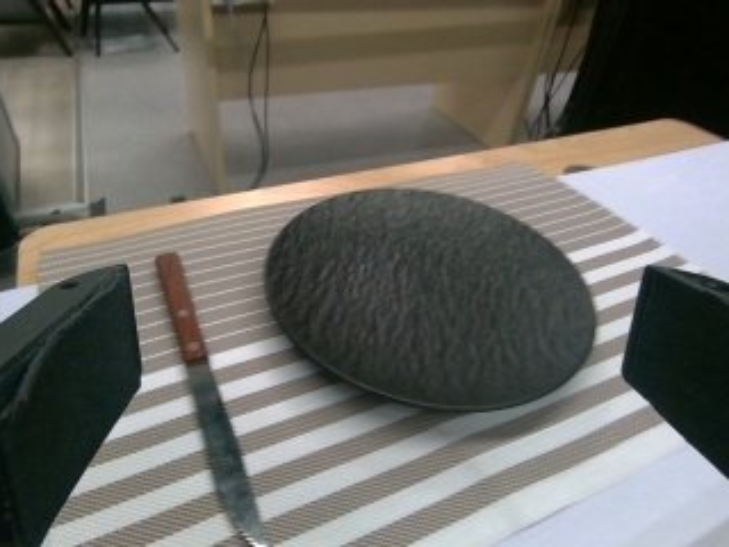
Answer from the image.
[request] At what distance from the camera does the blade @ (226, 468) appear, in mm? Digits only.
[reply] 229
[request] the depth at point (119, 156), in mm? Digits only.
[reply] 1728
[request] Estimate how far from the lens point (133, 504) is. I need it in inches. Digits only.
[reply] 8.4
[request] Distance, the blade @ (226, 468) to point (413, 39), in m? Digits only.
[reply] 1.623
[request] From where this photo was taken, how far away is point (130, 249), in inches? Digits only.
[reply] 13.8
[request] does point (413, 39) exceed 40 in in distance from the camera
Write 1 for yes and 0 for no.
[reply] 1
